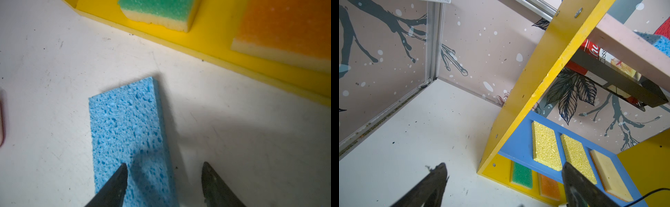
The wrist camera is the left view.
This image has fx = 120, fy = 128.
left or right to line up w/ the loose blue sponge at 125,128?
Left.
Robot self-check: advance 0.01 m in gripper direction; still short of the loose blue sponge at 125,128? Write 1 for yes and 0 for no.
1
